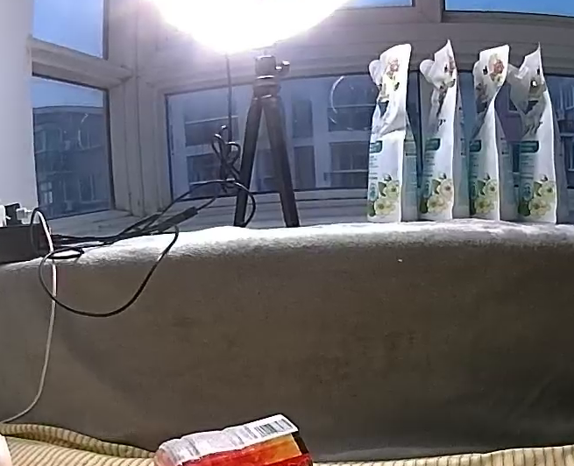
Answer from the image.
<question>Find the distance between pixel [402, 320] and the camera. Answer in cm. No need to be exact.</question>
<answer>About 48 centimetres</answer>
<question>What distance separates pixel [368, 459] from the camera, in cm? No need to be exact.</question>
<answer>About 46 centimetres</answer>
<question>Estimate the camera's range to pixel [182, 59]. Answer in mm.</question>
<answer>About 1288 millimetres</answer>
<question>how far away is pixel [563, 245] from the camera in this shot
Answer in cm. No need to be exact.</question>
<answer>About 44 centimetres</answer>
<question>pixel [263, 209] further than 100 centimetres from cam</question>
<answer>No</answer>
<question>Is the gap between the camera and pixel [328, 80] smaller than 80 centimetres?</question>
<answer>No</answer>
